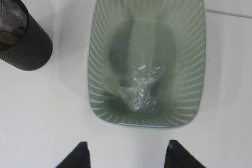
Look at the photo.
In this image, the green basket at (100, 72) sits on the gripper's left.
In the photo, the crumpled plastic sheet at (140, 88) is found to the right of the gripper.
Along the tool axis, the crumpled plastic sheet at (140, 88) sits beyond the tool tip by 0.22 metres.
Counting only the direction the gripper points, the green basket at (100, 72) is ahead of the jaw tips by 0.25 metres.
